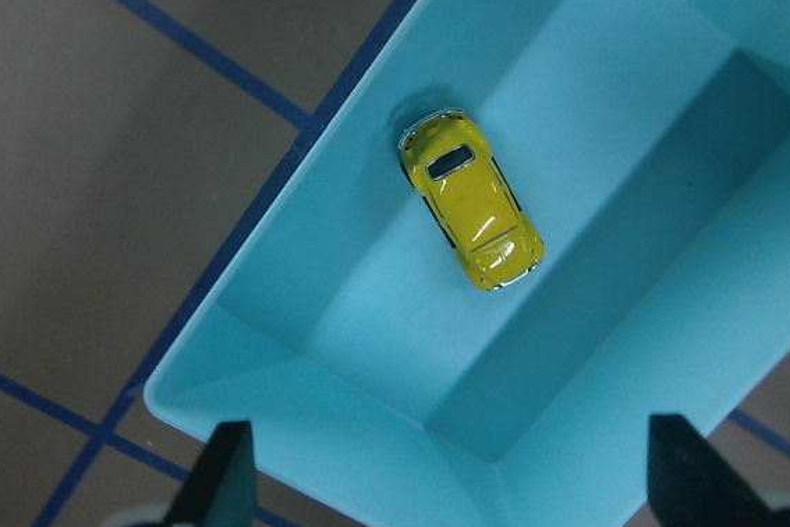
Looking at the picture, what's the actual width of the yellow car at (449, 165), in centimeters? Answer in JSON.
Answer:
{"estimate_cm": 4.4}
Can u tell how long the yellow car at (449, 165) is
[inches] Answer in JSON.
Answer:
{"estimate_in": 4.2}
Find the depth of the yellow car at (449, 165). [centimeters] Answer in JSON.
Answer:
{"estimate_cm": 35.5}
